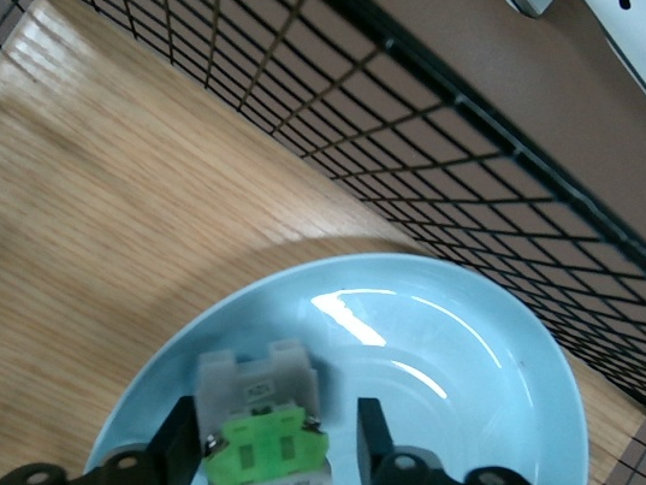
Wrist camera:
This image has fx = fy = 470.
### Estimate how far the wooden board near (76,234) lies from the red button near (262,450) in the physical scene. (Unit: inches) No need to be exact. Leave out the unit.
3

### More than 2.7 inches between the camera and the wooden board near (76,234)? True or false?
true

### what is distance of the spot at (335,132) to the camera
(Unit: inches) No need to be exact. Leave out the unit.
5

